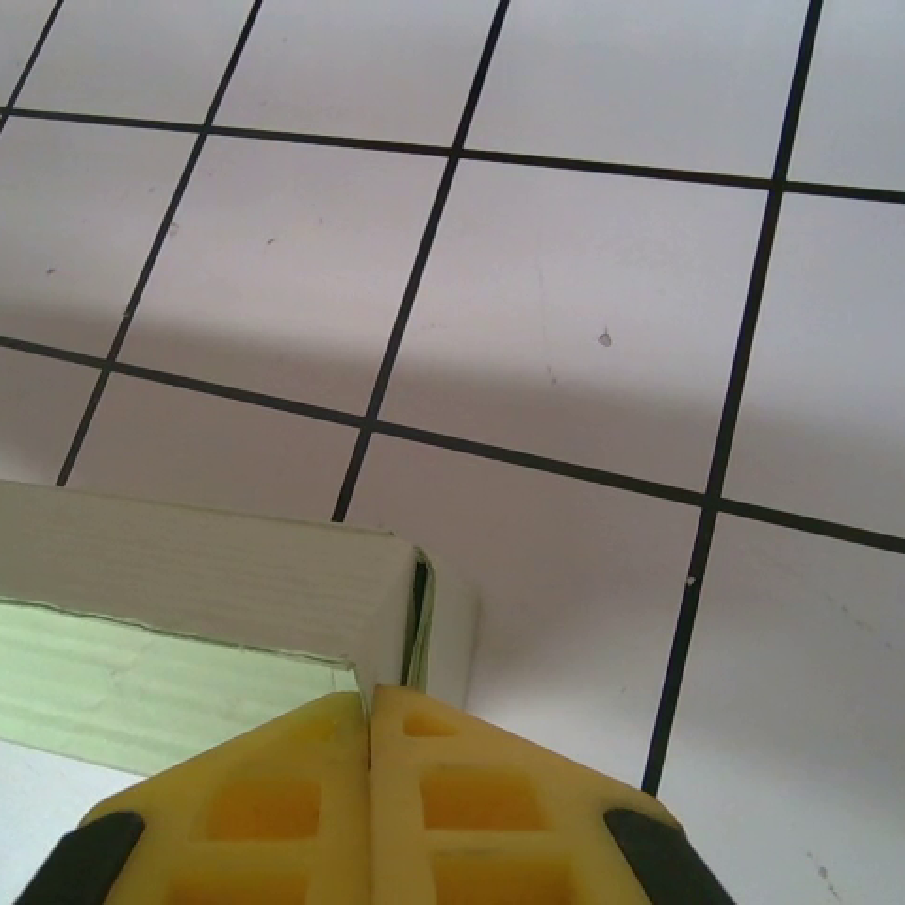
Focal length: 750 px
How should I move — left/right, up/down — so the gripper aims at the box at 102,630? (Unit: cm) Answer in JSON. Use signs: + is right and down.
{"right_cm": -3.6, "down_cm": -0.6}
